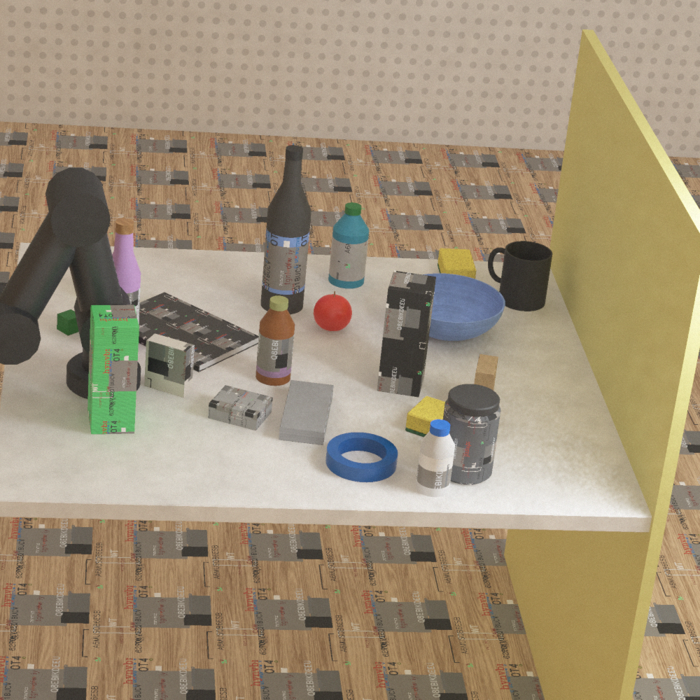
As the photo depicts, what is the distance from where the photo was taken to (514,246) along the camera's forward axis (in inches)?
143.99

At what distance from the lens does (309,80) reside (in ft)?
19.65

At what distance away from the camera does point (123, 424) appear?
3122 millimetres

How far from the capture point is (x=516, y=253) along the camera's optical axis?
366.9cm

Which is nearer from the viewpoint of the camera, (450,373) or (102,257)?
(102,257)

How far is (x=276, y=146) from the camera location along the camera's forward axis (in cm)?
599.2

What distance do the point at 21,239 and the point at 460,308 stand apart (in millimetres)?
2002

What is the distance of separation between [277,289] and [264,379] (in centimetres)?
26.1

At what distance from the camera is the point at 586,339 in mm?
3502

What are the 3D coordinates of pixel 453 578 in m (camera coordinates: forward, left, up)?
(4.056, -0.209, -0.462)

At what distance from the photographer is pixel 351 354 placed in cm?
343.0

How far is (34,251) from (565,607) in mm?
1178

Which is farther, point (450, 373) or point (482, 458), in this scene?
point (450, 373)

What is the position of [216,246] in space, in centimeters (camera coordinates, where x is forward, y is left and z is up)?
(533.9, 35.5, 27.5)

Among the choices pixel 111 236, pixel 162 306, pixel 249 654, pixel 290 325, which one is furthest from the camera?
pixel 111 236

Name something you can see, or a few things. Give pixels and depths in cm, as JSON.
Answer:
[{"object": "bottle", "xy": [348, 249], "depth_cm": 361.6}, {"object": "mug", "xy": [523, 274], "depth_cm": 360.2}]

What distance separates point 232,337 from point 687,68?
303.2cm

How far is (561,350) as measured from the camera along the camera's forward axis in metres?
3.51
